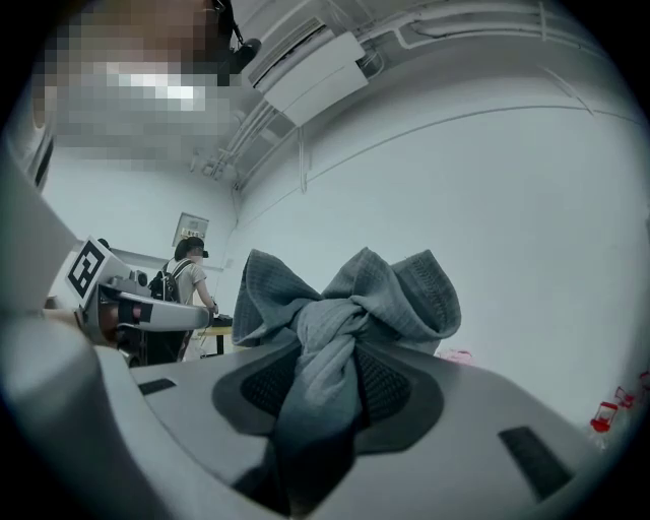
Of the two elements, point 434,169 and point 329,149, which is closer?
point 434,169

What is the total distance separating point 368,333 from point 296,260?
1.22 meters

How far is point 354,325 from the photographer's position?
0.09 metres

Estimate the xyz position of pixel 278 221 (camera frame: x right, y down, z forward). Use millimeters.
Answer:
(-516, -418, 1582)

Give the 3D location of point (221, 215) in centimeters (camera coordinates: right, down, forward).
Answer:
(-185.3, -79.5, 235.0)

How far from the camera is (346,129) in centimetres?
122.4

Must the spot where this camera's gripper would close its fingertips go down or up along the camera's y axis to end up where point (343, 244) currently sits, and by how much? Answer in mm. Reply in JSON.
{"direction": "up", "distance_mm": 161}

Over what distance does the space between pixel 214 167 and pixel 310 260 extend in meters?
2.52

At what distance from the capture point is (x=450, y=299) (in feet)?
0.28

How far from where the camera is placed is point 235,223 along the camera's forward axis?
8.294 feet

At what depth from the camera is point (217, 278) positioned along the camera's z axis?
2.23 meters

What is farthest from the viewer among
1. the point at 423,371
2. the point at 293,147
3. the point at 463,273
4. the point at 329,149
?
the point at 293,147

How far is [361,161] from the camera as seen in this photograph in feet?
3.38

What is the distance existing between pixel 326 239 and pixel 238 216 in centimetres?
230.7

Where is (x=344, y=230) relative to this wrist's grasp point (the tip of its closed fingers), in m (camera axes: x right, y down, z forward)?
(0.128, -0.259, 0.905)

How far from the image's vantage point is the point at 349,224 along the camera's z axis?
99.4cm

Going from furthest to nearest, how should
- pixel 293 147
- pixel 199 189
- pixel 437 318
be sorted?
pixel 199 189, pixel 293 147, pixel 437 318

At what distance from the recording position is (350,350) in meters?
0.08

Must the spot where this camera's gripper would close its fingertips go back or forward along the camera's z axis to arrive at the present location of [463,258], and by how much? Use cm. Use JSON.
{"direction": "forward", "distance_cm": 45.2}

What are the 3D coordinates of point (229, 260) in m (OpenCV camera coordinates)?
(-1.639, -0.004, 2.321)

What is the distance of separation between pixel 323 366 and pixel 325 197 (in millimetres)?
1259

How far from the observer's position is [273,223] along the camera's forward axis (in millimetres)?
1649

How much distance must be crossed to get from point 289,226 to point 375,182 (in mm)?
865

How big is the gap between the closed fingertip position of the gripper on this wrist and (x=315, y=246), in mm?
1068

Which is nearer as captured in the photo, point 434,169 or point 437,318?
point 437,318

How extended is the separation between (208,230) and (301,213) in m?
1.92
